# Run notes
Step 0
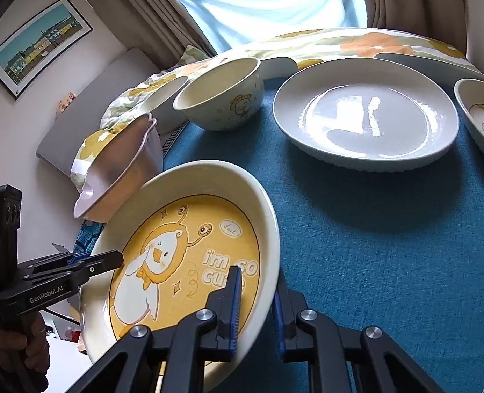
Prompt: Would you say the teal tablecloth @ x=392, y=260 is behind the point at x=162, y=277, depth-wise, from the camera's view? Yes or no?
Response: No.

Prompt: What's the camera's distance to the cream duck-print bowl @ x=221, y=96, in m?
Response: About 0.193m.

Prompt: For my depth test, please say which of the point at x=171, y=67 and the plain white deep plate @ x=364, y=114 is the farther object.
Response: The point at x=171, y=67.

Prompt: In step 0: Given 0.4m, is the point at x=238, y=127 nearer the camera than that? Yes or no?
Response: Yes.

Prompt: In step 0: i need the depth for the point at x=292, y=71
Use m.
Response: About 0.257m.

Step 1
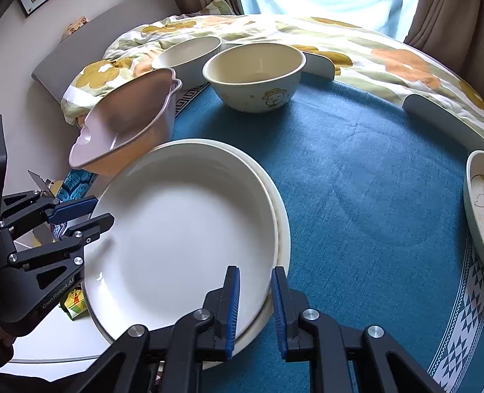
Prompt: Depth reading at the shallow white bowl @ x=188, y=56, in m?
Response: About 0.304m.

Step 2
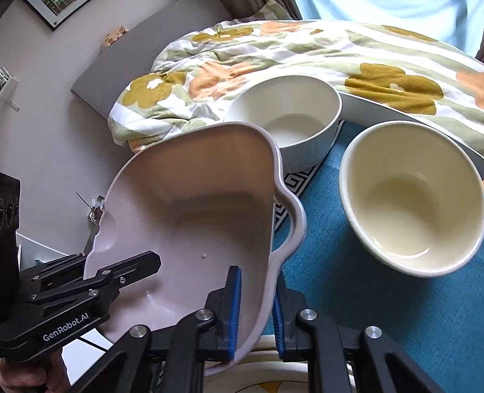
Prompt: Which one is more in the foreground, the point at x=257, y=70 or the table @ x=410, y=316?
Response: The table @ x=410, y=316.

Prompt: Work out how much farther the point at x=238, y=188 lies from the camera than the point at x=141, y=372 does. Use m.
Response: About 0.113m.

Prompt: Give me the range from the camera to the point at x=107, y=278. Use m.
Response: About 0.109m.

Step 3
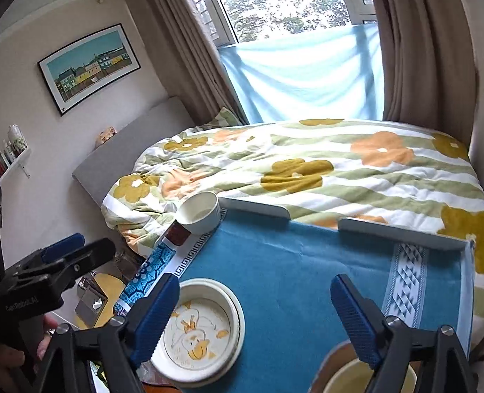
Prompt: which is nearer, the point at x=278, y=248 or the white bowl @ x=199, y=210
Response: The point at x=278, y=248.

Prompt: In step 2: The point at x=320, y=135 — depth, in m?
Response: About 0.149m.

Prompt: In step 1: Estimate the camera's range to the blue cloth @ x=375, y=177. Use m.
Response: About 0.176m.

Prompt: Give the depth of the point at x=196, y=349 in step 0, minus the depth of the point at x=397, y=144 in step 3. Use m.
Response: -0.695m.

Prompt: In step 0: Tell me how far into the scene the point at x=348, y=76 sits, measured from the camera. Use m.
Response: About 0.195m.

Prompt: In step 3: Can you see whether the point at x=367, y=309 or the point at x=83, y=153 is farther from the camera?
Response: The point at x=83, y=153.

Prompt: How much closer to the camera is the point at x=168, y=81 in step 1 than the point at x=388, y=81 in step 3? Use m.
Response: 0.611m.

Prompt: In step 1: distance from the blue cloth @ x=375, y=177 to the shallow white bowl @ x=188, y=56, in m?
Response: About 0.337m.

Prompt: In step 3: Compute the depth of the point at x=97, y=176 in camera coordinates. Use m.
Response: About 1.182m.

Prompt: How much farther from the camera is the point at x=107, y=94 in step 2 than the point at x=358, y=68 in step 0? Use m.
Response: 0.664m.

